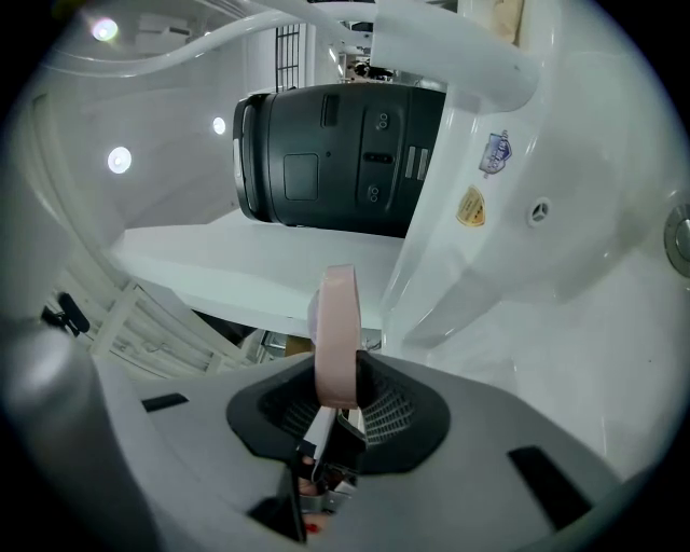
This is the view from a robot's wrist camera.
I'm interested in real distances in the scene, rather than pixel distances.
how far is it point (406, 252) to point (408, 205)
0.320 m
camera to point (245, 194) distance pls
0.493 m
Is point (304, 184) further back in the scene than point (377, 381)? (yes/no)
yes
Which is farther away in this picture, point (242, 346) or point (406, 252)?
point (242, 346)
